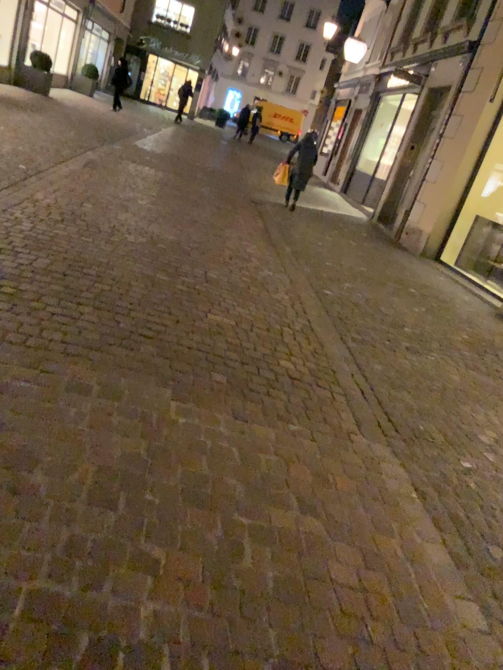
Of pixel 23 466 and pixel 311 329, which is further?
pixel 311 329

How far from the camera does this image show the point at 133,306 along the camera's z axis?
11.5 ft

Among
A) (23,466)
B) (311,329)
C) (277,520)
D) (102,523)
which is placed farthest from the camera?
(311,329)

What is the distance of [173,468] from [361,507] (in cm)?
81

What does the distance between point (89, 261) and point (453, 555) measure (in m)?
2.96

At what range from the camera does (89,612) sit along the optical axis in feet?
4.74

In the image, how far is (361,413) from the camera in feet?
10.6

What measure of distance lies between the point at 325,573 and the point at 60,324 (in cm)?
183

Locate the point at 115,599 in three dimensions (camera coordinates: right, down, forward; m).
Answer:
(-0.37, 0.73, 1.51)

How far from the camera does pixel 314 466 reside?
2.50 meters

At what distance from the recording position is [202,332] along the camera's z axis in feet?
11.5

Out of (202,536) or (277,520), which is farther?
(277,520)

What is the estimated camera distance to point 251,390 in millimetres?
3008

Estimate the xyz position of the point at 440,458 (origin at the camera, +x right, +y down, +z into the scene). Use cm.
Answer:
(101, 70, 300)

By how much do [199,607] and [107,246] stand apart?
336 cm

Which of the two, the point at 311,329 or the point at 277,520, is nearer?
the point at 277,520

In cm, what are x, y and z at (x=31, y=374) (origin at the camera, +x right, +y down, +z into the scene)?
(-94, 20, 240)

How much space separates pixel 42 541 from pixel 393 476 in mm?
1658

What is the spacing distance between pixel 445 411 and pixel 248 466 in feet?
6.02

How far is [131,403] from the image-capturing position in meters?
2.44

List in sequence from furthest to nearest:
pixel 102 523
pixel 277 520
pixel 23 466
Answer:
1. pixel 277 520
2. pixel 23 466
3. pixel 102 523

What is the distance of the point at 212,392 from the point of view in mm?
2814

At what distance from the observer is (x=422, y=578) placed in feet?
6.69
